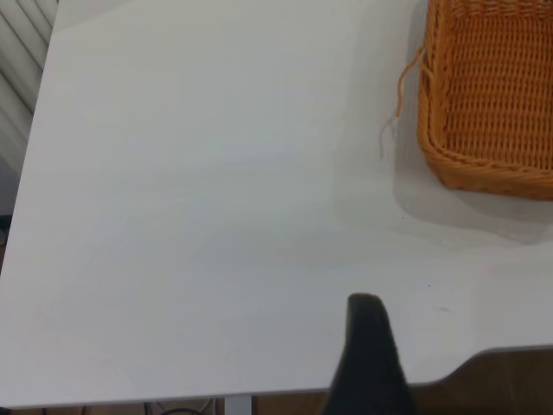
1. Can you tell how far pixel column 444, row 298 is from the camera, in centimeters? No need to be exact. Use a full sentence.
Pixel column 444, row 298 has a depth from the camera of 48 centimeters.
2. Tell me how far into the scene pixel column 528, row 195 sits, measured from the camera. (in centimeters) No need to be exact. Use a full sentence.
The distance from the camera to pixel column 528, row 195 is 50 centimeters.
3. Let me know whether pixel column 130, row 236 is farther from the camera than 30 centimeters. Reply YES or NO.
YES.
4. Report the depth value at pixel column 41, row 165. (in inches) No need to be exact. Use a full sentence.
The camera is separated from pixel column 41, row 165 by 22 inches.
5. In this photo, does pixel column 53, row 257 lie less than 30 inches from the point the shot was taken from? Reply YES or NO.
YES.
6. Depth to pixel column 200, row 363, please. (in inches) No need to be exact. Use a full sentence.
The z-distance from the camera to pixel column 200, row 363 is 18 inches.
